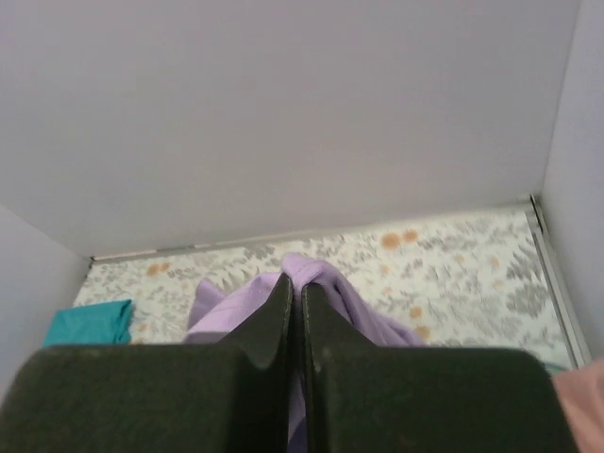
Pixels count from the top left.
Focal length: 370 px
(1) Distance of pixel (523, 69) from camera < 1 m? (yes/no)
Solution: yes
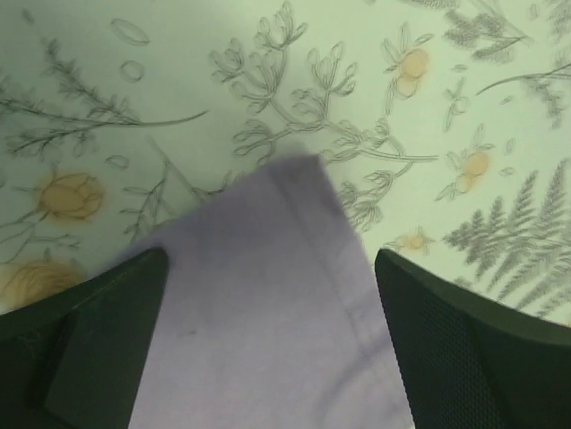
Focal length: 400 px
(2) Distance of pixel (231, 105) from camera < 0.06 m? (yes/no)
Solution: no
